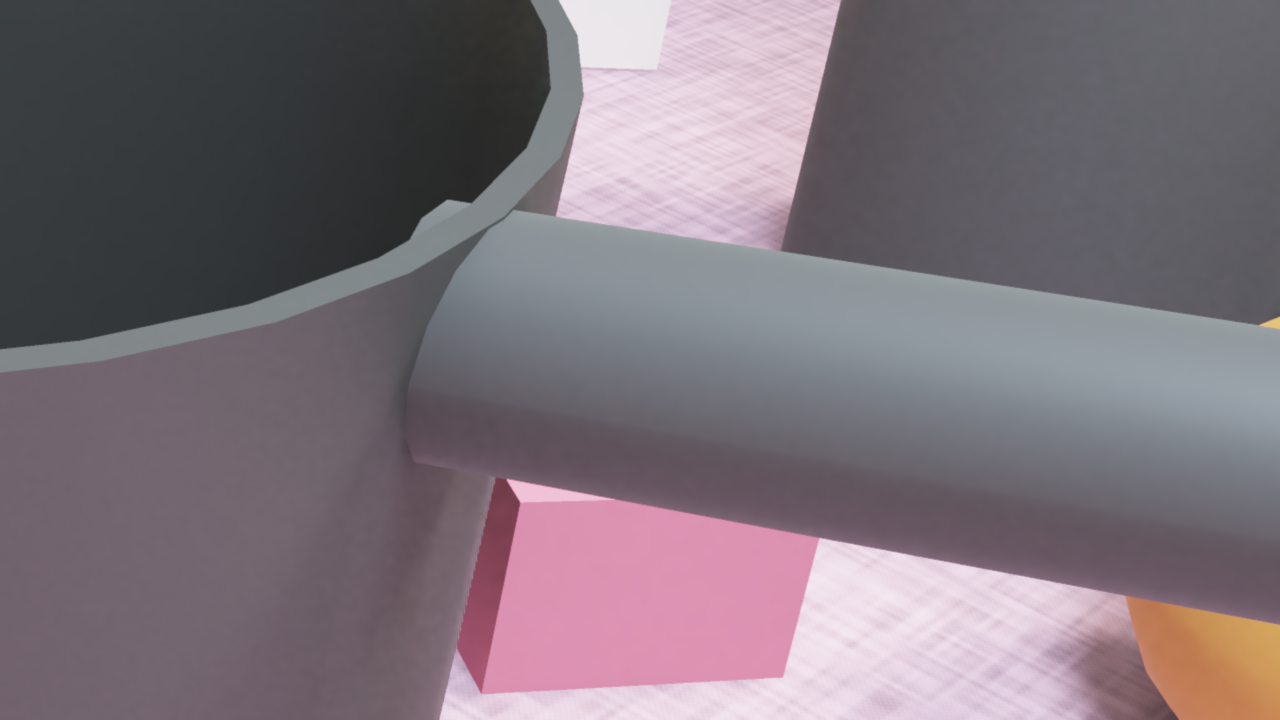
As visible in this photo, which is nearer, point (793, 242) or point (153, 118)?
point (153, 118)

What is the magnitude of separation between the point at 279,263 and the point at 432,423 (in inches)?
4.13

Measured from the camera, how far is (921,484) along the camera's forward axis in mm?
211

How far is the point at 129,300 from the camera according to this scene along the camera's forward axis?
0.34m

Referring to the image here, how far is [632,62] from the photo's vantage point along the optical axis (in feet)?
1.73

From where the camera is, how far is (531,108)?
10.58 inches

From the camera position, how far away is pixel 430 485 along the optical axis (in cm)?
23.7

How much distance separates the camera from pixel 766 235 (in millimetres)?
474

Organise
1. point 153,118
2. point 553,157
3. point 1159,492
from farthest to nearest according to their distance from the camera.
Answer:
point 153,118 → point 553,157 → point 1159,492

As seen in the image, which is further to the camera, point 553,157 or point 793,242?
point 793,242

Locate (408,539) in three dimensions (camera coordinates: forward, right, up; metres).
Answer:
(0.238, -0.019, -0.015)

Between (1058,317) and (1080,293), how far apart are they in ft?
0.66

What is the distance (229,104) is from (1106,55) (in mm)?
131

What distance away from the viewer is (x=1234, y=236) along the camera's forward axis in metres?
0.41

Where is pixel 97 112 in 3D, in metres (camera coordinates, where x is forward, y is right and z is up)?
(0.337, -0.064, 0.029)

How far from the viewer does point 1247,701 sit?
32.7 cm

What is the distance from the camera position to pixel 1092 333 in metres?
0.21

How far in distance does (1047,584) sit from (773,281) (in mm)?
179

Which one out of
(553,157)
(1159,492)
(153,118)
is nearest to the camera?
(1159,492)

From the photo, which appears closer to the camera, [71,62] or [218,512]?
[218,512]

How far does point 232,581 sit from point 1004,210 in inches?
8.41

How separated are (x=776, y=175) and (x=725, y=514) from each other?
0.915 feet

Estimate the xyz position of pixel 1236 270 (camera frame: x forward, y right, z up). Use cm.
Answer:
(41.0, 8.5, 1.3)
